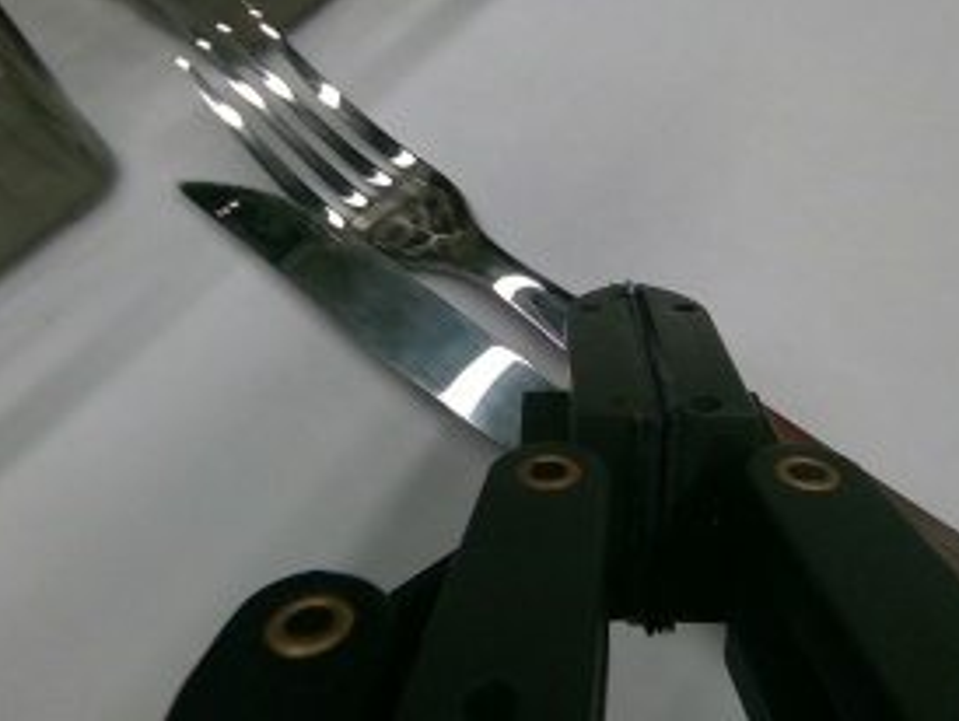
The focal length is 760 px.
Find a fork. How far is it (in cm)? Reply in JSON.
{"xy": [379, 194], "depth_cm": 15.0}
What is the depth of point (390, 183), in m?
0.15
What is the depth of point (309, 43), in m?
0.17
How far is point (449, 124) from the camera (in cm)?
16.2
